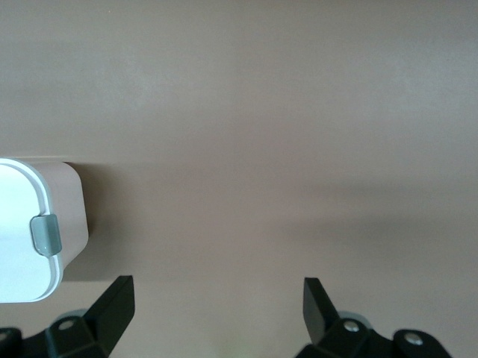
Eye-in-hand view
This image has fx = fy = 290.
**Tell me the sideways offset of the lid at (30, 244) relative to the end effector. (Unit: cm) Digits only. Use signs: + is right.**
-31.2

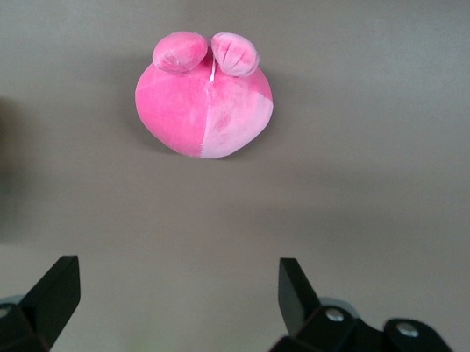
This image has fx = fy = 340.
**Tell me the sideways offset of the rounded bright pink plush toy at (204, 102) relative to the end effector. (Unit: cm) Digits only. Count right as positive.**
1.2

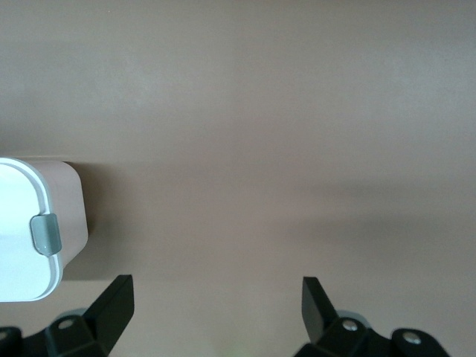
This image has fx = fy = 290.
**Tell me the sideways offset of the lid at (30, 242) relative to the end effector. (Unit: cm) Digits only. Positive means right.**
-31.2

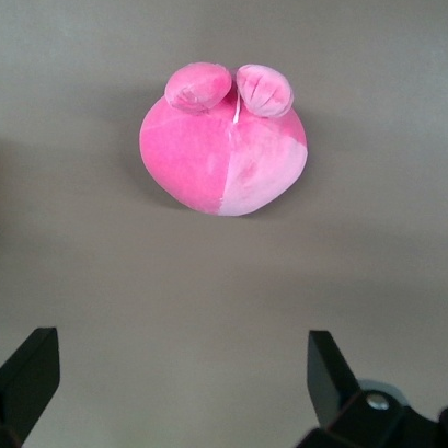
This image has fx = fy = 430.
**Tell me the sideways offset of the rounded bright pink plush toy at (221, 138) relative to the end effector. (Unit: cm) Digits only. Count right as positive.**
1.8

